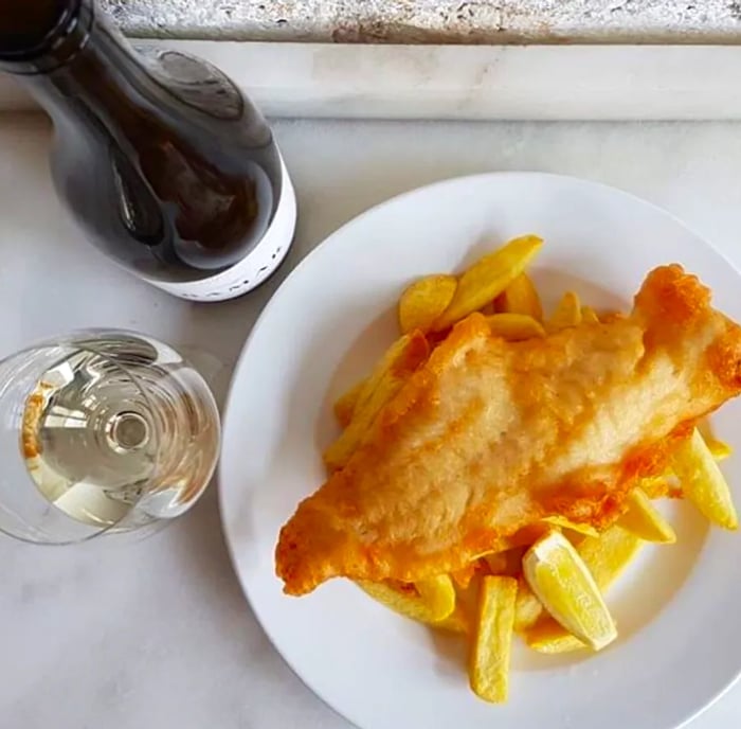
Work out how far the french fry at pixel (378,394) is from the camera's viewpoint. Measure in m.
It's roughly 0.767 m from the lens.
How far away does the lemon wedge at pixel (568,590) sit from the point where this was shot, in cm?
It's roughly 76.4 cm from the lens.
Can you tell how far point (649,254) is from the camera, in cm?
79.4 cm from the camera.
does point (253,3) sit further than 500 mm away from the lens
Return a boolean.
true
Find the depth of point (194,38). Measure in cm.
Depth: 80.8 cm.
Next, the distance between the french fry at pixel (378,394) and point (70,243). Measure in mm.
I get 180 mm.
